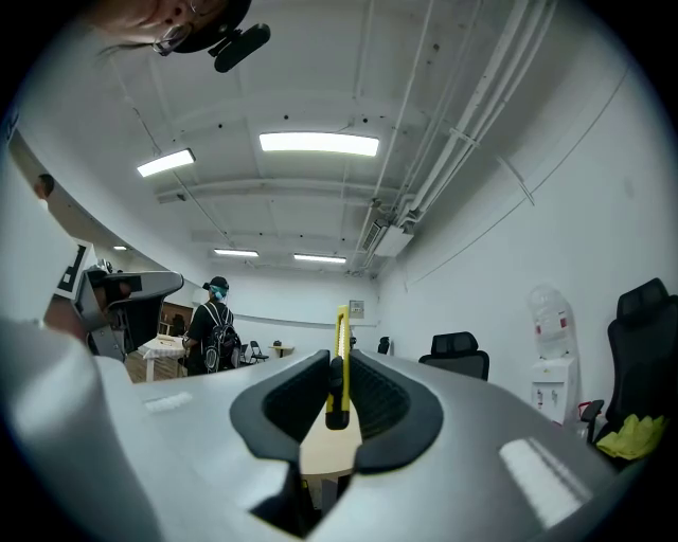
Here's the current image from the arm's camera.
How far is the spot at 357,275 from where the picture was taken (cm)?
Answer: 529.5 centimeters
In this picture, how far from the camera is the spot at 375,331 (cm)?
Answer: 482.2 centimeters
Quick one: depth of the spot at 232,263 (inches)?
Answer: 191.7 inches
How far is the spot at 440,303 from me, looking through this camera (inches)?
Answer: 86.1 inches
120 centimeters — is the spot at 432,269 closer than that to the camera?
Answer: no
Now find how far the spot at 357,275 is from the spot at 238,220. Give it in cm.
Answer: 382.5 centimeters
